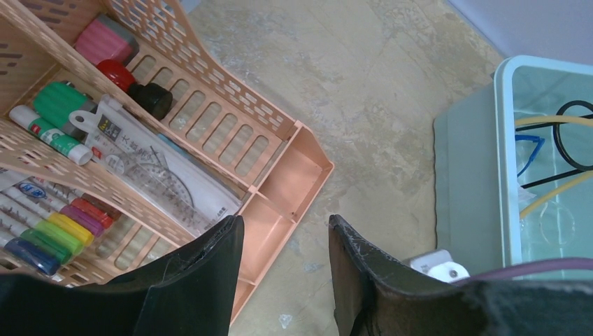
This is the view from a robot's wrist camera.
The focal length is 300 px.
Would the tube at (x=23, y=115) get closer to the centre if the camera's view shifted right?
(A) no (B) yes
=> A
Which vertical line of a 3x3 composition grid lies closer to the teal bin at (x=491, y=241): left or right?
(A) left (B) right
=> B
